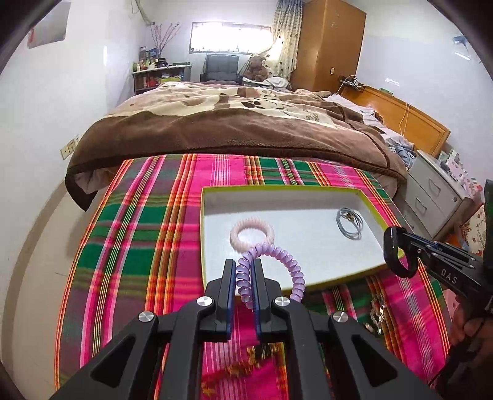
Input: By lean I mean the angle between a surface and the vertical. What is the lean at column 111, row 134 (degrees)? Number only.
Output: 57
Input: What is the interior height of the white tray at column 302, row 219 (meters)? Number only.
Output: 0.03
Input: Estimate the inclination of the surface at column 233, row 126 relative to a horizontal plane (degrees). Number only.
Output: 11
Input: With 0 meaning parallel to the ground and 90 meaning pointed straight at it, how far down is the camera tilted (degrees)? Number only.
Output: 41
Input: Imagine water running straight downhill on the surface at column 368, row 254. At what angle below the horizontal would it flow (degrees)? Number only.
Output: 1
